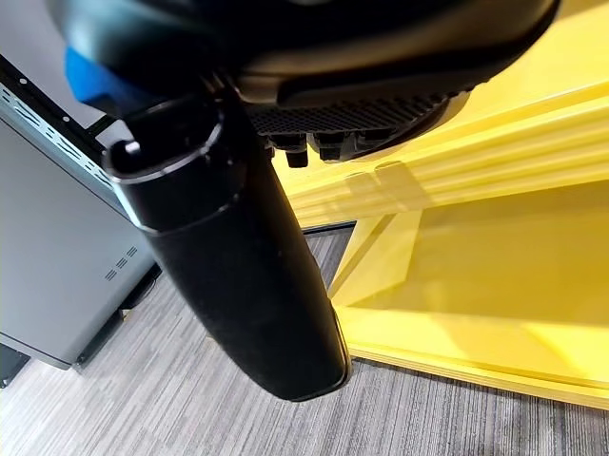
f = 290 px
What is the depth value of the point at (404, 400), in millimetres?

670 mm, roughly.

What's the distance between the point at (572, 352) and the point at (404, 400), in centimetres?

About 38.0 cm.

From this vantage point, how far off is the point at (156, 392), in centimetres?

The depth is 111.4 cm.

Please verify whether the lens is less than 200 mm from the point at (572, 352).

No.

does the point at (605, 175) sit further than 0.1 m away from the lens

Yes.

